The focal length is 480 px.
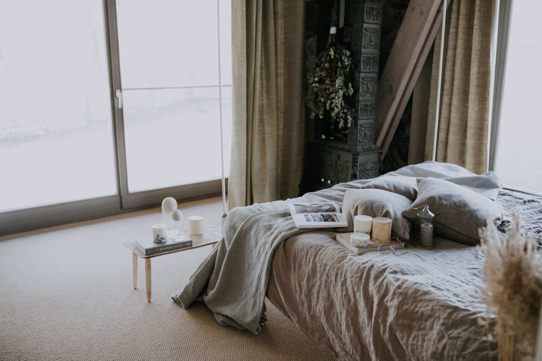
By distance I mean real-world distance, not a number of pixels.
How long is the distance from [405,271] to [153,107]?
2.91m

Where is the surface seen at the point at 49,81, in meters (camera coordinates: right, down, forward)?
(-1.62, -0.73, 3.54)

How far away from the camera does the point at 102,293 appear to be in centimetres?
265

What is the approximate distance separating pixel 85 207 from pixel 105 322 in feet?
5.39

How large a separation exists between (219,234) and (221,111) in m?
1.00

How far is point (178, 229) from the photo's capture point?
2.62 metres

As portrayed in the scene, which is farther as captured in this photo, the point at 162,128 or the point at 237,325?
the point at 162,128

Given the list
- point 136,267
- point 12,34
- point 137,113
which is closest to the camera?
point 136,267

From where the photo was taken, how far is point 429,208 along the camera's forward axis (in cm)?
205

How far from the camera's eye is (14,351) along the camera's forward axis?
6.89ft

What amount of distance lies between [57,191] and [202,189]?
3.95 ft

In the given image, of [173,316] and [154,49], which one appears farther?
[154,49]

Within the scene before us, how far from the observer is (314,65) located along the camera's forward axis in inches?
156

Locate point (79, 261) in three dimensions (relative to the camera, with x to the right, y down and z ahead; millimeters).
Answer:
(-1214, 511, 3059)

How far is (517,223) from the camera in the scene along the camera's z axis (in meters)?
1.15

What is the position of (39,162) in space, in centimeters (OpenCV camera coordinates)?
(-174, -13, 363)

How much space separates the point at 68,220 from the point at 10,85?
1.07 meters

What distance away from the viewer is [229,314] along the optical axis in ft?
7.48

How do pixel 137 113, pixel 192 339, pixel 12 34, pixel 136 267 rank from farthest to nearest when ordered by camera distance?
pixel 137 113 → pixel 12 34 → pixel 136 267 → pixel 192 339

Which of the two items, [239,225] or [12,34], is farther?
[12,34]

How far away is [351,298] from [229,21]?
307cm

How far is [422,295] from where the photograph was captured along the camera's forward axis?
1.54 meters

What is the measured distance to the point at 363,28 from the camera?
11.6 ft
